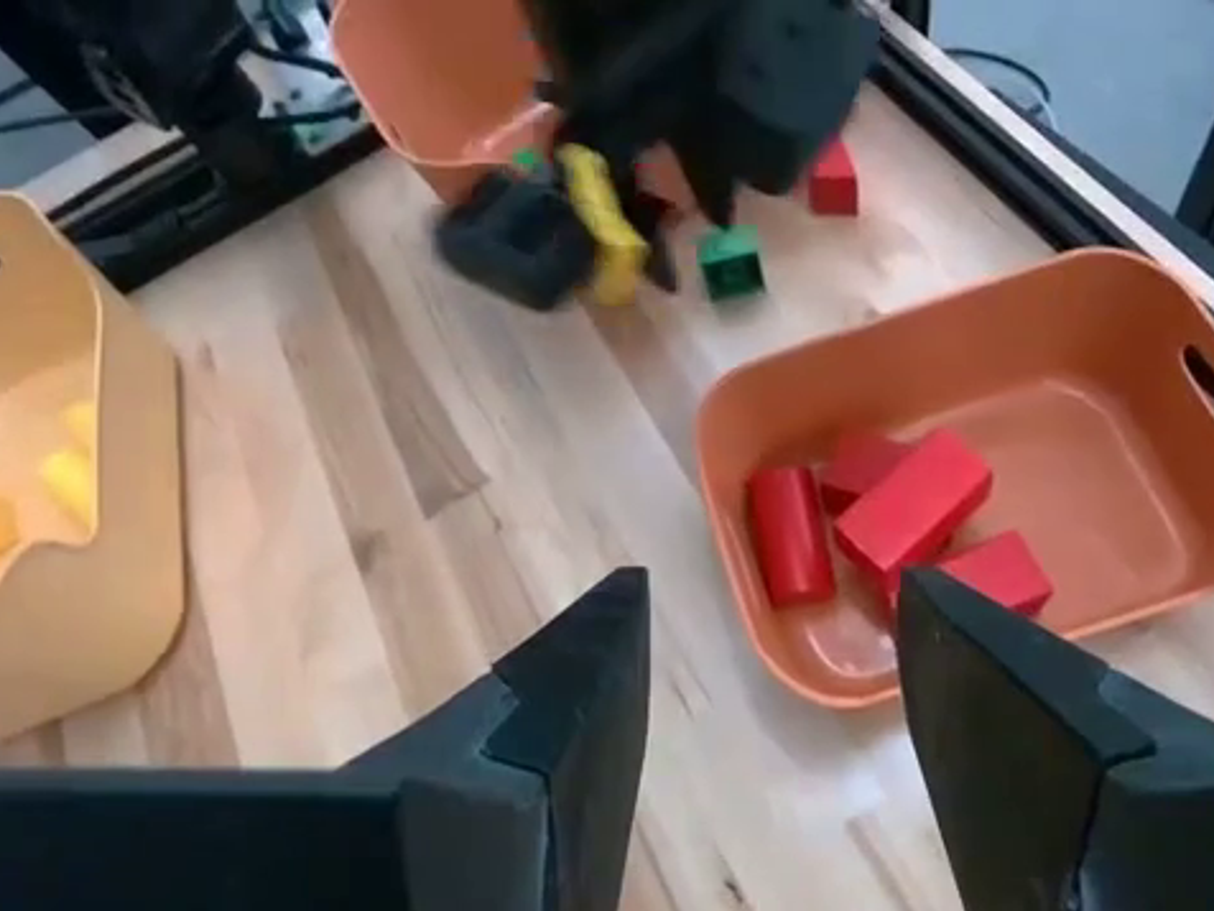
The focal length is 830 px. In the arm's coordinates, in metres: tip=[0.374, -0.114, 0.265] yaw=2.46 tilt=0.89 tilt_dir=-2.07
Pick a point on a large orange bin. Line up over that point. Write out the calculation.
Large orange bin: pixel (3, 639)
Going straight down, the gripper lands at: (856, 822)
Error right in the picture ≈ -0.349 m
Error up in the picture ≈ 0.068 m
Picture right, in the arm's axes = (cos(yaw), sin(yaw)) = (cos(2.46), sin(2.46)) = (-0.777, 0.630)
Picture up, in the arm's axes = (-sin(yaw), cos(yaw)) = (-0.630, -0.777)
Move = error right × picture right + error up × picture up = -0.349 × (-0.777, 0.630) + 0.068 × (-0.630, -0.777) = (0.228, -0.273) m
Goal = tip + move = (0.374, -0.114) + (0.228, -0.273) = (0.602, -0.387) m
Distance to move = √(0.228² + (-0.273)²) = 0.356 m
Lined up before the move (within 0.02 m)? 0.356 ≥ 0.02, so no
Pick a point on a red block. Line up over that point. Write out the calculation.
Red block: pixel (781, 488)
Going straight down, the gripper lands at: (856, 822)
Error right in the picture ≈ -0.018 m
Error up in the picture ≈ 0.133 m
Picture right, in the arm's axes = (cos(yaw), sin(yaw)) = (cos(2.46), sin(2.46)) = (-0.777, 0.630)
Picture up, in the arm's axes = (-sin(yaw), cos(yaw)) = (-0.630, -0.777)
Move = error right × picture right + error up × picture up = -0.018 × (-0.777, 0.630) + 0.133 × (-0.630, -0.777) = (-0.070, -0.115) m
Goal = tip + move = (0.374, -0.114) + (-0.070, -0.115) = (0.304, -0.229) m
Distance to move = √((-0.070)² + (-0.115)²) = 0.135 m
Lined up before the move (within 0.02 m)? 0.135 ≥ 0.02, so no
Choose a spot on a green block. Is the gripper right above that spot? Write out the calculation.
Green block: pixel (730, 259)
Going straight down, the gripper lands at: (856, 822)
Error right in the picture ≈ -0.038 m
Error up in the picture ≈ 0.273 m
Picture right, in the arm's axes = (cos(yaw), sin(yaw)) = (cos(2.46), sin(2.46)) = (-0.777, 0.630)
Picture up, in the arm's axes = (-sin(yaw), cos(yaw)) = (-0.630, -0.777)
Move = error right × picture right + error up × picture up = -0.038 × (-0.777, 0.630) + 0.273 × (-0.630, -0.777) = (-0.142, -0.236) m
Goal = tip + move = (0.374, -0.114) + (-0.142, -0.236) = (0.232, -0.350) m
Distance to move = √((-0.142)² + (-0.236)²) = 0.275 m
Lined up (within 0.02 m)? 0.275 ≥ 0.02, so no
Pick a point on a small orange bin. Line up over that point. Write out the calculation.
Small orange bin: pixel (1069, 361)
Going straight down, the gripper lands at: (856, 822)
Error right in the picture ≈ 0.117 m
Error up in the picture ≈ 0.192 m
Picture right, in the arm's axes = (cos(yaw), sin(yaw)) = (cos(2.46), sin(2.46)) = (-0.777, 0.630)
Picture up, in the arm's axes = (-sin(yaw), cos(yaw)) = (-0.630, -0.777)
Move = error right × picture right + error up × picture up = 0.117 × (-0.777, 0.630) + 0.192 × (-0.630, -0.777) = (-0.212, -0.075) m
Goal = tip + move = (0.374, -0.114) + (-0.212, -0.075) = (0.162, -0.189) m
Distance to move = √((-0.212)² + (-0.075)²) = 0.225 m
Lined up before the move (within 0.02 m)? 0.225 ≥ 0.02, so no
